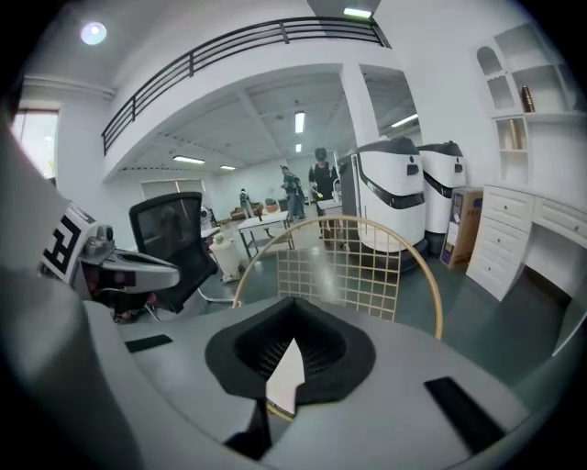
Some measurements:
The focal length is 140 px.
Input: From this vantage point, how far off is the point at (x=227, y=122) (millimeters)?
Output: 2438 mm
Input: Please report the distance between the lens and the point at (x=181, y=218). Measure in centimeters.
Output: 68.5 cm
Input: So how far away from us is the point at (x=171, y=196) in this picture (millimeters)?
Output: 579 mm
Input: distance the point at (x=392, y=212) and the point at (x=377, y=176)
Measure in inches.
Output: 10.8 in
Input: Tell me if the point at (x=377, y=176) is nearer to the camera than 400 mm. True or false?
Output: false
